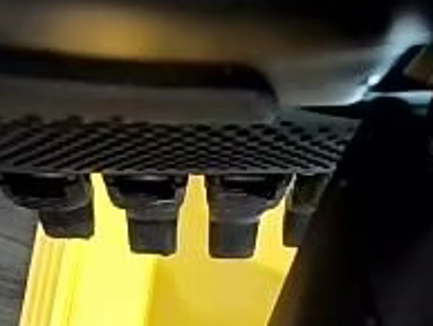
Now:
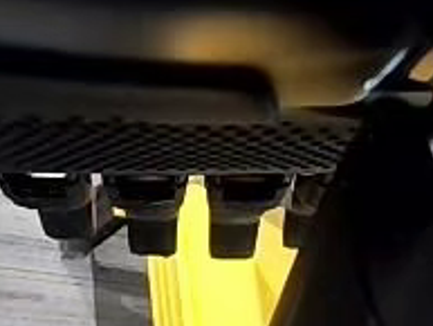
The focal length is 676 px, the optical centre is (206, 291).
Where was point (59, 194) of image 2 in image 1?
on the gripper
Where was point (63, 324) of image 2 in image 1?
out of view
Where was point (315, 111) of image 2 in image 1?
on the gripper
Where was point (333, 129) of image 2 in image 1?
on the gripper
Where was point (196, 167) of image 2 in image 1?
on the gripper
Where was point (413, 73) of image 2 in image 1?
on the gripper
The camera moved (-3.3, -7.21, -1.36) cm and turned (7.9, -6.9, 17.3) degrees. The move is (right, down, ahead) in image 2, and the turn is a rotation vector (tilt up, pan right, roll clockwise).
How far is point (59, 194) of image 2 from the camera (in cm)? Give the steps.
Same point in image 1: it moves with the camera, so can't triangulate
Estimated depth ≈ 13.3 cm
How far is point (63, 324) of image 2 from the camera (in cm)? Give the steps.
Same point in image 1: out of view, so can't triangulate
Estimated depth ≈ 72.8 cm
